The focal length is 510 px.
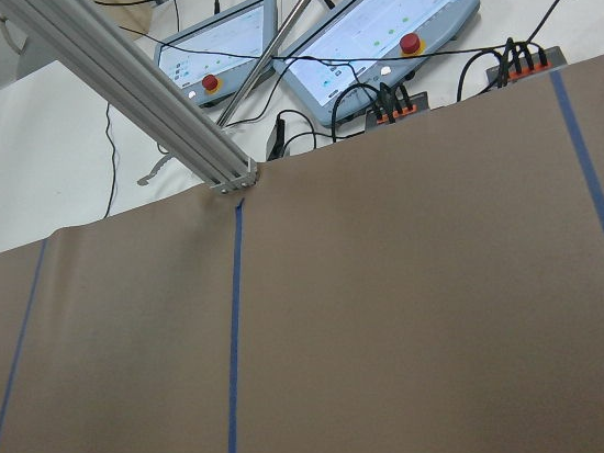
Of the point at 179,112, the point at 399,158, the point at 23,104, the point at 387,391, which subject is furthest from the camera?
the point at 23,104

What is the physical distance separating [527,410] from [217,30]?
2.918 ft

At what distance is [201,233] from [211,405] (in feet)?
0.75

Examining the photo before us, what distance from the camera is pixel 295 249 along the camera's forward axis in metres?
0.60

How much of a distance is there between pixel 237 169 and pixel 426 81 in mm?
316

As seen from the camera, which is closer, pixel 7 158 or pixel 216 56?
pixel 216 56

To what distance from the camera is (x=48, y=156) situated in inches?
46.56

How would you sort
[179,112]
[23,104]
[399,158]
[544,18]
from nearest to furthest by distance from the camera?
[179,112] → [399,158] → [544,18] → [23,104]

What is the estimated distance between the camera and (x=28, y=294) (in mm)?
811

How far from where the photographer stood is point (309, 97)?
815 mm

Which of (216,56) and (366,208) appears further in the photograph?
(216,56)

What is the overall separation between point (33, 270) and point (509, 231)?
2.399 ft

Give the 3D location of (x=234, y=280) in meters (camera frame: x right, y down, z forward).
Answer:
(-0.084, 0.067, 0.628)

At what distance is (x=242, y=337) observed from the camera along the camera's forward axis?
0.59 meters

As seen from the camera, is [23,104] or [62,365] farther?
[23,104]

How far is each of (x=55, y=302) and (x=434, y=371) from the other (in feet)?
1.91

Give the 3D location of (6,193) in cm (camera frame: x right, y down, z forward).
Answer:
(-70.9, -7.9, 119.9)

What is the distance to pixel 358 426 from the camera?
0.48 metres

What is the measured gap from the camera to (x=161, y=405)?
59.7 cm

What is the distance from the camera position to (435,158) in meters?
0.57

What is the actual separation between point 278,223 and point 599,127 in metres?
0.36

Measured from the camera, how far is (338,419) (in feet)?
1.62

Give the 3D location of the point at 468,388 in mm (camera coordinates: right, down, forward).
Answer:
(147, 144, 453)
